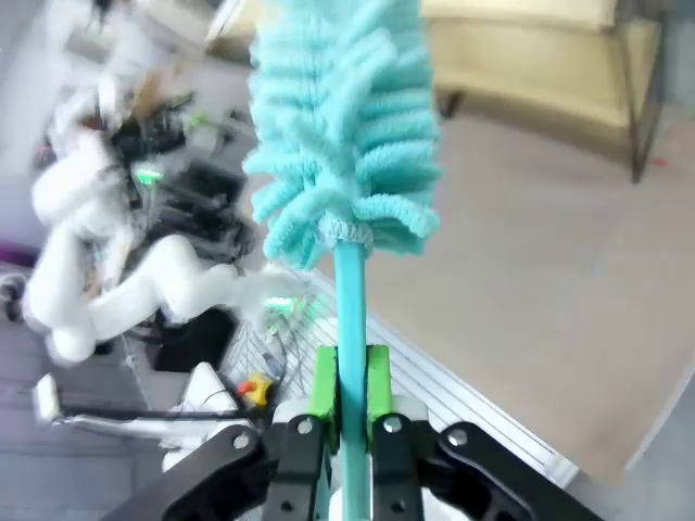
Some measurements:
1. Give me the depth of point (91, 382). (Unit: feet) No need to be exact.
approx. 11 ft
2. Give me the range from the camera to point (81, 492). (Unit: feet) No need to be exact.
approx. 8 ft
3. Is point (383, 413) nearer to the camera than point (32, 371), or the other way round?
point (383, 413)
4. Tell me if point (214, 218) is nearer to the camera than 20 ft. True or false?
true
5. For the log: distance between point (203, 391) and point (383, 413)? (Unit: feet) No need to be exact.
approx. 4 ft
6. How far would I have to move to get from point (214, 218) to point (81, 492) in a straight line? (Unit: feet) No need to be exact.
approx. 9 ft
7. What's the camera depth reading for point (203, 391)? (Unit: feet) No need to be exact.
approx. 4 ft
